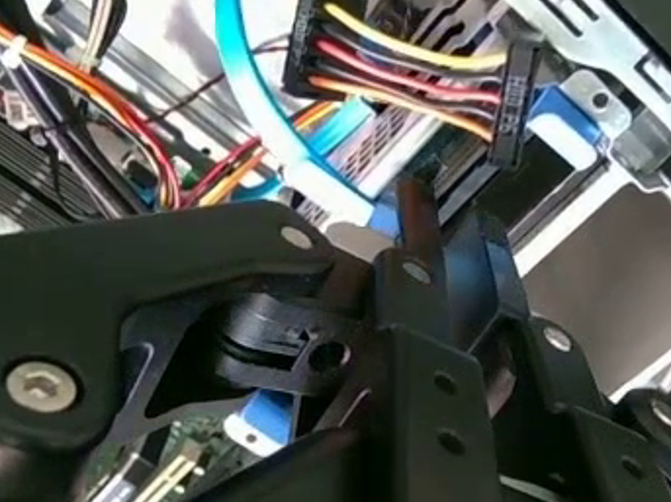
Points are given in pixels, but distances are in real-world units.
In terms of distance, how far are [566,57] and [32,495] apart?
12.2 cm

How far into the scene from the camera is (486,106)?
5.81 inches

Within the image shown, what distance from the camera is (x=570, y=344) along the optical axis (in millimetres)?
121

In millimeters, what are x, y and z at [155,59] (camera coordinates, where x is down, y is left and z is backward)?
(-79, 74, -328)

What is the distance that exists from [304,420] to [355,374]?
1.6 centimetres

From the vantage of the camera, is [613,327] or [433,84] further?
[613,327]

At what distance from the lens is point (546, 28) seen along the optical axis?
0.146 meters

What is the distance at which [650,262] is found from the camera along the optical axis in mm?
239

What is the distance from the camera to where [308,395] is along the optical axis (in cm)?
11.3

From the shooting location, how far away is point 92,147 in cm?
26.5

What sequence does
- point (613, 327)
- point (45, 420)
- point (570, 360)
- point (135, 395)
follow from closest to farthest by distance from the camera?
point (45, 420)
point (135, 395)
point (570, 360)
point (613, 327)

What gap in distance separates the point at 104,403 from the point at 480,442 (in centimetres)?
3.9

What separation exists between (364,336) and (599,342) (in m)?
0.150

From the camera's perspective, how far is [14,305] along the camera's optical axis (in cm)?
7.8

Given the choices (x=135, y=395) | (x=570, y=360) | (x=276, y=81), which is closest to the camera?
(x=135, y=395)

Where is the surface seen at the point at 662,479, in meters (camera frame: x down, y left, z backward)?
(0.028, -0.039, -0.090)

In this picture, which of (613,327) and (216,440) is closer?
(613,327)

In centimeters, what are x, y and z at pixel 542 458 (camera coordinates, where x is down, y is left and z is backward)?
(2.7, -2.7, -9.9)

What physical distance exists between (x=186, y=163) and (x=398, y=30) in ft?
0.374

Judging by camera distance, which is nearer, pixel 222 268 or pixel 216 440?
pixel 222 268

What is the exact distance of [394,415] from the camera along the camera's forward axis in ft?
0.271

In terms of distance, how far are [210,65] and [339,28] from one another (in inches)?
7.01

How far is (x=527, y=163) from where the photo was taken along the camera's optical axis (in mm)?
174
